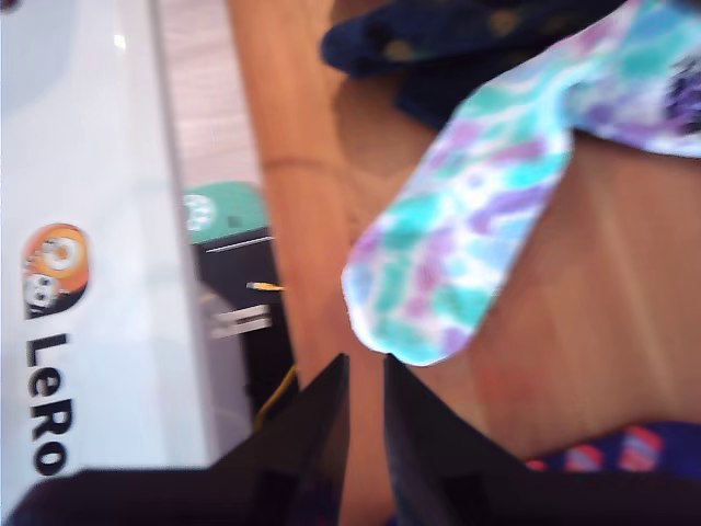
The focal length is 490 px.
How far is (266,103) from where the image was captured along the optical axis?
0.28 meters

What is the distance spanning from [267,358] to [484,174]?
14.1cm

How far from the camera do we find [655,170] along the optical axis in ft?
0.85

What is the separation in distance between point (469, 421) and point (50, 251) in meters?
0.23

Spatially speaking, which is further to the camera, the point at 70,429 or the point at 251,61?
the point at 251,61

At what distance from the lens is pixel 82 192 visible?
10.30 inches

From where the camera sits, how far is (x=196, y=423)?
0.24 m

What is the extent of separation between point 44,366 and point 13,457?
44mm

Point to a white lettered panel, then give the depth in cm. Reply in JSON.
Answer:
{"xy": [89, 218], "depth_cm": 25.8}

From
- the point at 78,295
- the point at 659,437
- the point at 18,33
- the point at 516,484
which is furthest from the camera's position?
the point at 18,33

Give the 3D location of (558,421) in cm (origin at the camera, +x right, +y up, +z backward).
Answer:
(9.6, -7.5, -24.0)

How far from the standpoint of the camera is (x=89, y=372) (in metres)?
0.24

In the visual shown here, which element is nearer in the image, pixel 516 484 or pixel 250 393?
pixel 516 484

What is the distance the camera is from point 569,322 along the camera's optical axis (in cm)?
24.9

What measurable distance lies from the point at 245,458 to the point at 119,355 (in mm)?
188

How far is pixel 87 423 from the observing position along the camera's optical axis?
235 mm

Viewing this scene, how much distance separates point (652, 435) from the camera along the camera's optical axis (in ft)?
0.75

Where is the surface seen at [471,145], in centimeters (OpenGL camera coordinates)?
(5.5, 5.8, -24.0)
